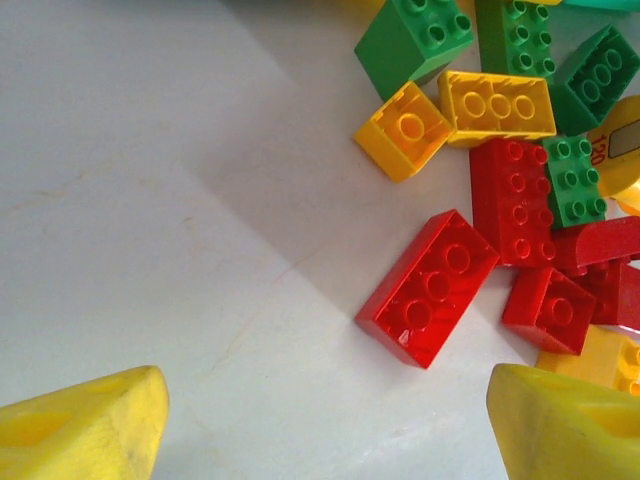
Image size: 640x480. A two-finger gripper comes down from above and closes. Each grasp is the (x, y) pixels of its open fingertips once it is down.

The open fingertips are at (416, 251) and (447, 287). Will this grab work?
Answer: No

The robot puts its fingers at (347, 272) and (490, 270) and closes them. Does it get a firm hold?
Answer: No

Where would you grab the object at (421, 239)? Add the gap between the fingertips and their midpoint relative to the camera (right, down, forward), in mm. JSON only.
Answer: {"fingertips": [[349, 263], [474, 316]], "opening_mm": 69, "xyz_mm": [44, 24, 181]}

